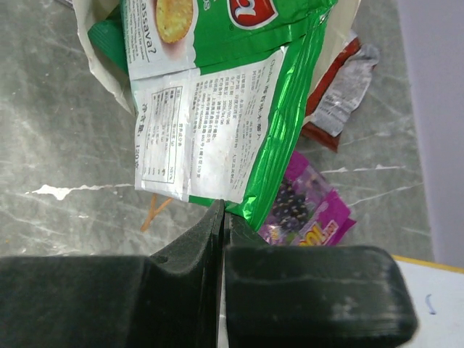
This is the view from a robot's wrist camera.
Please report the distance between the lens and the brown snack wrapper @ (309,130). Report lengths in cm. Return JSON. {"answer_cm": 41.2}
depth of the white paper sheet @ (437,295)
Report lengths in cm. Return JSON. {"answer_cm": 36.0}
